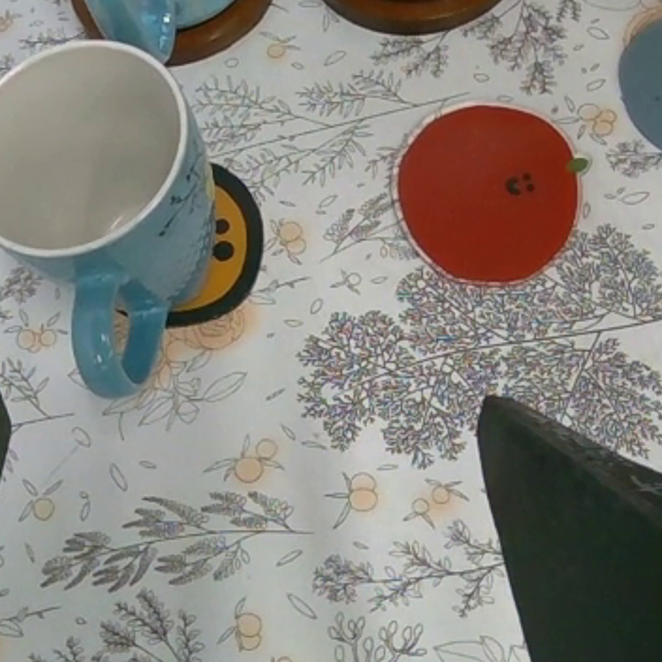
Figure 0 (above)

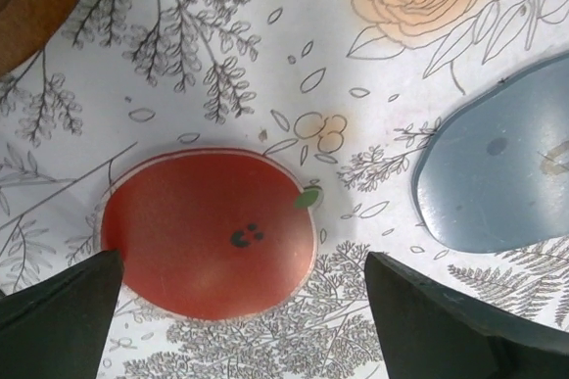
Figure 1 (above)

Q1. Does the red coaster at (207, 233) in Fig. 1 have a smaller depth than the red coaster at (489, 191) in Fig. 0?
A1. yes

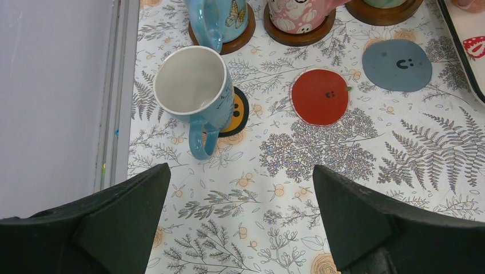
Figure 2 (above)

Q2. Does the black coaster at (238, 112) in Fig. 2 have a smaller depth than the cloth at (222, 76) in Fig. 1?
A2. no

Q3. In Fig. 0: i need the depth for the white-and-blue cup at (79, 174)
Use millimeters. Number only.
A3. 331

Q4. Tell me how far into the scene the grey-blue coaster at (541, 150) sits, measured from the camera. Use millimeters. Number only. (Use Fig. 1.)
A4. 143

